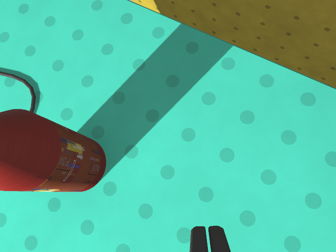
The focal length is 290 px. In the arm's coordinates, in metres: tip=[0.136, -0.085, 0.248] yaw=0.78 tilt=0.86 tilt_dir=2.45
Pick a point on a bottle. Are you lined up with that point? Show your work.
Bottle: at (46, 155)
Where the gripper would land if lowered straight down: (210, 207)
Gap right in the image ≈ -0.099 m
Gap up in the image ≈ 0.039 m
Image right, in the arm's axes = (cos(yaw), sin(yaw)) = (cos(0.78), sin(0.78)) = (0.711, 0.703)
Image up, in the arm's axes = (-sin(yaw), cos(yaw)) = (-0.703, 0.711)
Move = gap right × image right + gap up × image up = -0.099 × (0.711, 0.703) + 0.039 × (-0.703, 0.711) = (-0.098, -0.042) m
New position = tip + move = (0.136, -0.085) + (-0.098, -0.042) = (0.038, -0.127) m
Distance to move = √((-0.098)² + (-0.042)²) = 0.107 m
Lined up (within 0.02 m)? 0.107 ≥ 0.02, so no
